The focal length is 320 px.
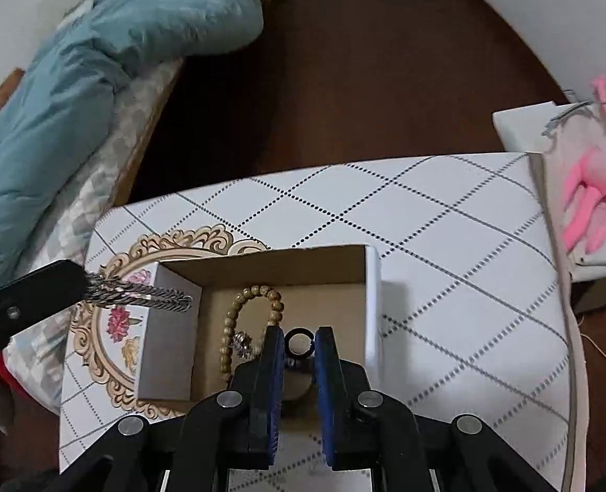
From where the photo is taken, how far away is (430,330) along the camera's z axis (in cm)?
23.3

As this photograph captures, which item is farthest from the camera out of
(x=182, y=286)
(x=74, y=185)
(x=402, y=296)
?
(x=74, y=185)

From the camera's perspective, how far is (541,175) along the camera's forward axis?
10.30 inches

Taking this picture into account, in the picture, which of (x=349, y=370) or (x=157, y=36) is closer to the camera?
(x=349, y=370)

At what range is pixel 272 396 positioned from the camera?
0.273 feet

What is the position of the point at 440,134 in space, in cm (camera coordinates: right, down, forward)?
(38.9, -31.7, 81.8)

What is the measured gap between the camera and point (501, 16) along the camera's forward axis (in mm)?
857

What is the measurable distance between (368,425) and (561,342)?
0.227 metres

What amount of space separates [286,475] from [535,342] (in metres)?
0.228

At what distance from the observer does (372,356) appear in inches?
6.83

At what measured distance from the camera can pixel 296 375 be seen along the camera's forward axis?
24.2cm

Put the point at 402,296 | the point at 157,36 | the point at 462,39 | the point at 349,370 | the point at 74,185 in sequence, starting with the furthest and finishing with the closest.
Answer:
1. the point at 462,39
2. the point at 157,36
3. the point at 74,185
4. the point at 402,296
5. the point at 349,370

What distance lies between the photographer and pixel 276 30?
1.323 metres

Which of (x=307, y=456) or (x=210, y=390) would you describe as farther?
(x=210, y=390)

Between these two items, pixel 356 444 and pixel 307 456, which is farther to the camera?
pixel 307 456

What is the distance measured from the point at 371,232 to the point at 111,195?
1.516ft

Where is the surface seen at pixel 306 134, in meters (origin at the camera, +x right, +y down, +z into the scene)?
(0.011, -0.347, 0.962)

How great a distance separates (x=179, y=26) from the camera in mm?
592

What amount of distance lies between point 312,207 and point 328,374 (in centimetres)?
23.4

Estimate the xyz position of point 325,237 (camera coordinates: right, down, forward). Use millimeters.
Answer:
(20, -8, 294)

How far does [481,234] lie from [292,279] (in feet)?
0.553

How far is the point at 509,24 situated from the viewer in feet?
2.693

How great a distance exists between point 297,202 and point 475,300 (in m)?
0.190
